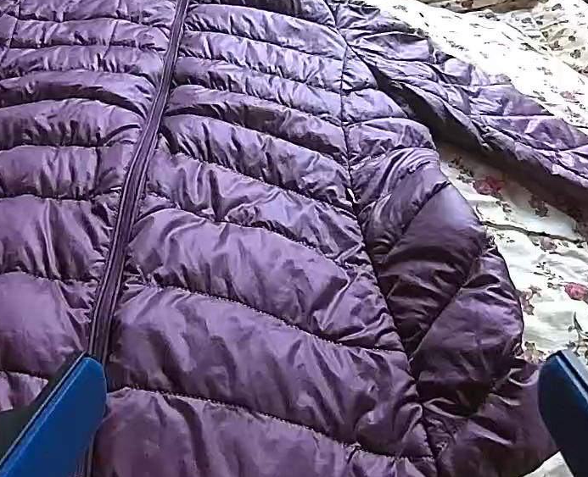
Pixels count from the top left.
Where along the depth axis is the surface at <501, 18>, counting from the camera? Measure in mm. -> 998
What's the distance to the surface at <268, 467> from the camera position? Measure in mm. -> 179
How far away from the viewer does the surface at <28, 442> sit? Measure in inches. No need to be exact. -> 3
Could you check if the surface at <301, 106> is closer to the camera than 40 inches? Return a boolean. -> true
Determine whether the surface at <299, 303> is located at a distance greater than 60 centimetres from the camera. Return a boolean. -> false
